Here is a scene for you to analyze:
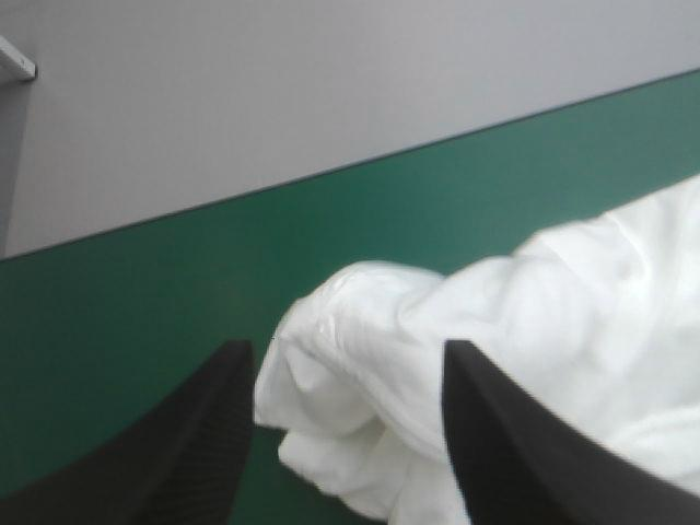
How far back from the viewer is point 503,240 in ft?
0.957

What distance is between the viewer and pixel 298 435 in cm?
26.9

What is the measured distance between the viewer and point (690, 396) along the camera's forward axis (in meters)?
0.236

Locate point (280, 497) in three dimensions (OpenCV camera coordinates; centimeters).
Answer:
(-3.2, 13.0, 27.0)

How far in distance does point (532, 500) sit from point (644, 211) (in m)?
0.237

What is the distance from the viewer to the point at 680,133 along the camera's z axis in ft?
0.950

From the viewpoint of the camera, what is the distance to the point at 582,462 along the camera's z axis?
72 mm

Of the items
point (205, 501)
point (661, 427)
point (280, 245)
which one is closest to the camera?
point (205, 501)

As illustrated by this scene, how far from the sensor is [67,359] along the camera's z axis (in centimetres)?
33.6

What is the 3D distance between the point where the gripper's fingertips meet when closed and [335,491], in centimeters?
16.4

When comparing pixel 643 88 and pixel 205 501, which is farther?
pixel 643 88

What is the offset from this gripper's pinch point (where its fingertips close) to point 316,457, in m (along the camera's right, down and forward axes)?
(-0.015, 0.075, 0.142)

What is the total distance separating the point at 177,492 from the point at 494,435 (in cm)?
4.7

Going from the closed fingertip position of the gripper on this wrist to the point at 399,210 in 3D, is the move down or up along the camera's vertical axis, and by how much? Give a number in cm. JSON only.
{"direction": "up", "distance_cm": 4.6}

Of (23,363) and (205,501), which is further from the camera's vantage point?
(23,363)

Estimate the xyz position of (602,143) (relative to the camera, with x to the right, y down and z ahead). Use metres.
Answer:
(0.140, -0.050, 0.298)

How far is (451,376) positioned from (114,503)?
0.067 meters

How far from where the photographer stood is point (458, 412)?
104mm

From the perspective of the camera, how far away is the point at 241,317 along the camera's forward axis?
1.034 ft

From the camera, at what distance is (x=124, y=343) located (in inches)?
12.95

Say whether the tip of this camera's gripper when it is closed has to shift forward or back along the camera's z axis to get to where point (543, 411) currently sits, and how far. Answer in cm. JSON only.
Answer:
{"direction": "back", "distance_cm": 3.3}

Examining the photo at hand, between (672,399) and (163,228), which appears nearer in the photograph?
(672,399)

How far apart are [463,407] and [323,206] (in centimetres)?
23.8

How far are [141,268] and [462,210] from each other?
203 millimetres

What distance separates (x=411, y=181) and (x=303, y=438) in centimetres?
15.5

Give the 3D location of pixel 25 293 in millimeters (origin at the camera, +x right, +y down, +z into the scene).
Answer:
(-212, 39, 363)

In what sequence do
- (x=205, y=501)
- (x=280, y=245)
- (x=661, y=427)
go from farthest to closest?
(x=280, y=245)
(x=661, y=427)
(x=205, y=501)
